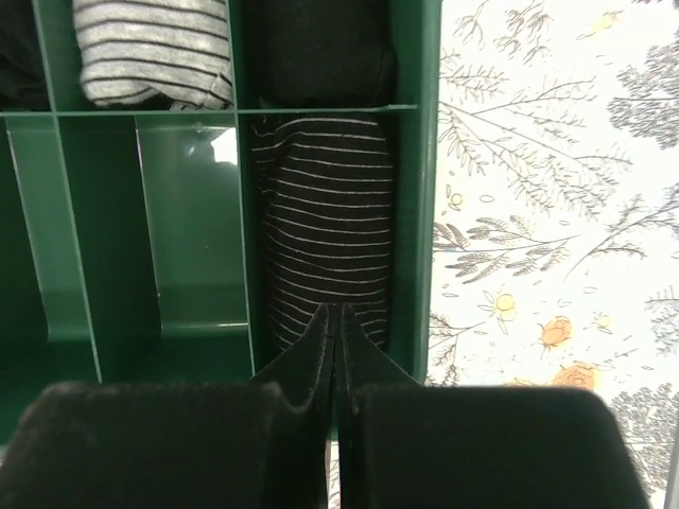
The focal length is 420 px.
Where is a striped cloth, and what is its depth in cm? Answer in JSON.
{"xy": [324, 167], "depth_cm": 15.0}
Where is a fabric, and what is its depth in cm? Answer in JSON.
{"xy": [321, 52], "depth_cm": 14.5}
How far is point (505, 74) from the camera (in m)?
0.208
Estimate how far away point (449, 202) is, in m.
0.222
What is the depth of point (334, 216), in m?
0.154
